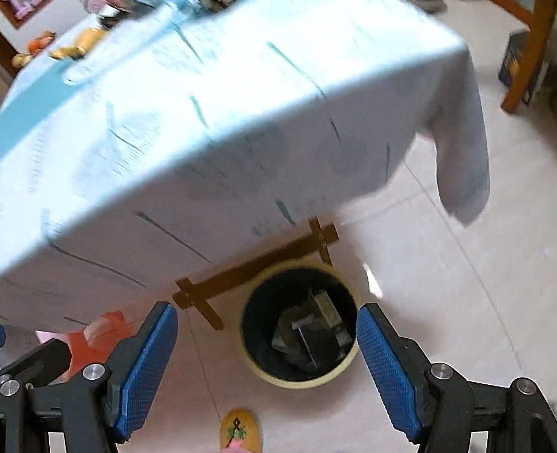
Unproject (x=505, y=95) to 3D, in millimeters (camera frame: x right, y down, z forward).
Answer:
(986, -566, 1016)

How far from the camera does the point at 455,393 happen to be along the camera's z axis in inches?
2.78

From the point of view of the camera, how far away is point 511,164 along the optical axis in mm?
884

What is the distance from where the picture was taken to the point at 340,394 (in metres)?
0.734

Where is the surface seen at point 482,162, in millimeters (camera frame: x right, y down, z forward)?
(248, -78, 319)

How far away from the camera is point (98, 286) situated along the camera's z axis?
325mm

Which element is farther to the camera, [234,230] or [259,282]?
[259,282]

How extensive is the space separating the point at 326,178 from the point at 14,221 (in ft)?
1.150

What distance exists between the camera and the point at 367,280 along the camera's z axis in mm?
846

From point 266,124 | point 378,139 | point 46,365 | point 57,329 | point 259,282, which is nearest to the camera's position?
point 46,365

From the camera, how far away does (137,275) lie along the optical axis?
33.9 cm

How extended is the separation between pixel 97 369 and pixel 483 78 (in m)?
1.570

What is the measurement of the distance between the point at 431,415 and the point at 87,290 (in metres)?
0.372

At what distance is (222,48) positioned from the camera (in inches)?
11.41

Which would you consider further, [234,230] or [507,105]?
[507,105]

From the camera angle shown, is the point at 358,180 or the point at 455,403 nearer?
the point at 455,403

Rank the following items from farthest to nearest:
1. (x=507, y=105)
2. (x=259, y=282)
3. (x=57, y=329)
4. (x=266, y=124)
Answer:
(x=507, y=105), (x=259, y=282), (x=57, y=329), (x=266, y=124)

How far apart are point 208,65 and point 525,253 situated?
3.256 feet

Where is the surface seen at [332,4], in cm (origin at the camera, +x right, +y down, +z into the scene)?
(6.5, -25.3, 29.1)

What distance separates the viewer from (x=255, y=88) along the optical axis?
0.815 ft

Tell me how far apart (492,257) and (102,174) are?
0.965 metres

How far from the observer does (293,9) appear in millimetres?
299

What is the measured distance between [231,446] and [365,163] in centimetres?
76.2
